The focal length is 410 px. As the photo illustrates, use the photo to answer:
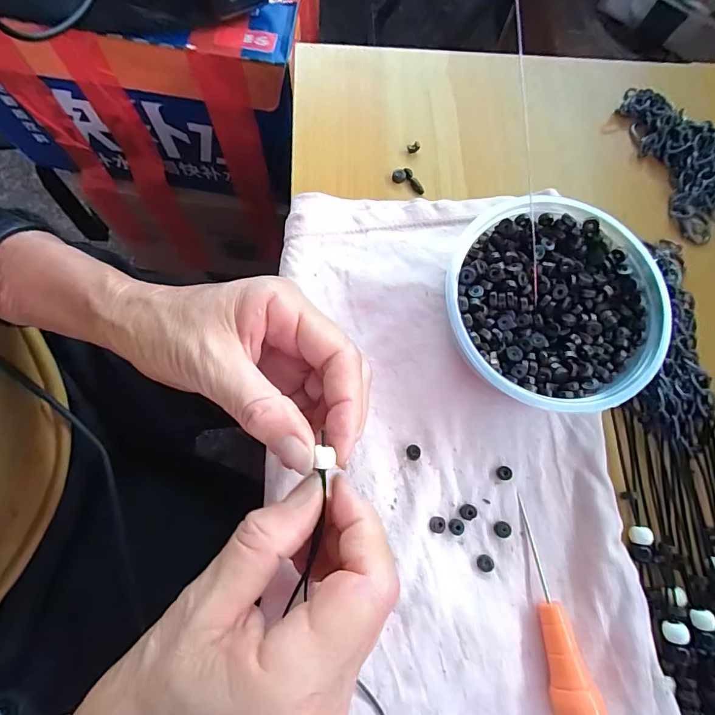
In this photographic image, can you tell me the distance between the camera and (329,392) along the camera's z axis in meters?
0.170

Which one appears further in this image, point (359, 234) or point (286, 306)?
point (359, 234)

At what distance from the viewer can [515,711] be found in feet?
0.633

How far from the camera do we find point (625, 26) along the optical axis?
19.68 inches

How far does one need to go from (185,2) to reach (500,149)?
0.964 feet

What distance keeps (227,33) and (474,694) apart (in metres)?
0.495

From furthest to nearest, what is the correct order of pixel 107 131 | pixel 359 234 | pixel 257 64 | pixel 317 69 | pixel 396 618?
pixel 107 131 > pixel 257 64 > pixel 317 69 > pixel 359 234 > pixel 396 618

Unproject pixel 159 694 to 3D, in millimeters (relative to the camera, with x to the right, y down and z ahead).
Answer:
(-61, 103, 127)

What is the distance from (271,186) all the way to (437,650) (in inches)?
19.31

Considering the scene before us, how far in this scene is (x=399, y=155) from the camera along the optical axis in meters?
0.277

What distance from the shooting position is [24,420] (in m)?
0.279

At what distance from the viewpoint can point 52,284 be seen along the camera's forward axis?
0.679ft

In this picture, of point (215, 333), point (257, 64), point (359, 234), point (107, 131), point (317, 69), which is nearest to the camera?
point (215, 333)

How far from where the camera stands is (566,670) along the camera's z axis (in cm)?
18.9

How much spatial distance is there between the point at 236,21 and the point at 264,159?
5.09 inches

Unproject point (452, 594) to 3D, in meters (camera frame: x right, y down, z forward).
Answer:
(0.047, 0.118, 0.205)

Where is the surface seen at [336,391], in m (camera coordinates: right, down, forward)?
(-0.009, 0.014, 0.169)

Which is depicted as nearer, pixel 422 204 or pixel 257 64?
pixel 422 204

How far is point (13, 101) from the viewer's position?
417 millimetres

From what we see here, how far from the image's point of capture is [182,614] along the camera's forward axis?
13.9 centimetres

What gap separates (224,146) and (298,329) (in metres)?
0.378

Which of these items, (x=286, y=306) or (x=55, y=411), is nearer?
(x=286, y=306)

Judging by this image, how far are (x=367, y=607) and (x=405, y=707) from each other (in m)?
0.105
